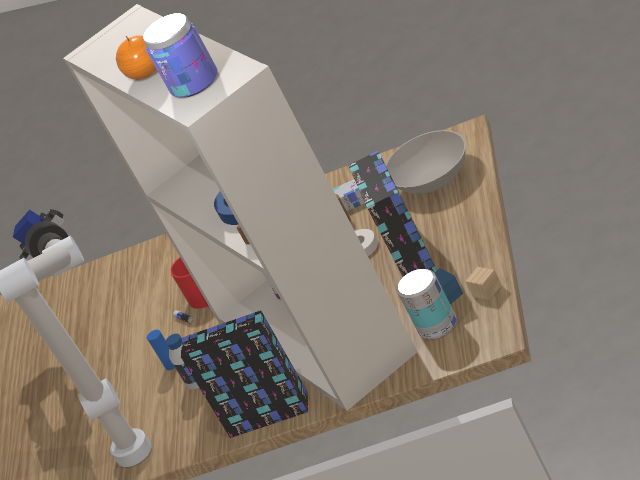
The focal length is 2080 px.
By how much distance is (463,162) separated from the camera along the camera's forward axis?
13.415 ft

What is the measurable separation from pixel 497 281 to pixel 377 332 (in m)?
0.254

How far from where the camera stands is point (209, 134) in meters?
3.320

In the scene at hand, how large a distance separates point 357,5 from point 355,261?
120.80 inches

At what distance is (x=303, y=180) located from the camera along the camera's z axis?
344.5 centimetres

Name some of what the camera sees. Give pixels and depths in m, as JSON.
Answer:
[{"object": "cube", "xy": [483, 283], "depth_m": 3.701}, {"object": "bowl", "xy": [427, 161], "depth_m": 4.125}]

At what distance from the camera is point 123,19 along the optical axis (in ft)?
12.077

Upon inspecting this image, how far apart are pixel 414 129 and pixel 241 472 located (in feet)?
4.247

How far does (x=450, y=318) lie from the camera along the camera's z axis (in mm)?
3689

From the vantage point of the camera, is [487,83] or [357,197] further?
[487,83]

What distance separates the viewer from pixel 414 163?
4.126 m

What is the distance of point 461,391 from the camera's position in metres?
4.892

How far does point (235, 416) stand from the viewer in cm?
369.3

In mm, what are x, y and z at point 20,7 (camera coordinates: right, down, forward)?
(-1084, -842, 7532)

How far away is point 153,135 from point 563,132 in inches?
78.33

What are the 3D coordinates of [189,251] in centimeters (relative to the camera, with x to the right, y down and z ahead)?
(-24.5, 2.2, 390.7)

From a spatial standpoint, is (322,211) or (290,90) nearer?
(322,211)

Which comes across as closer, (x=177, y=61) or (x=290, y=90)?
(x=177, y=61)
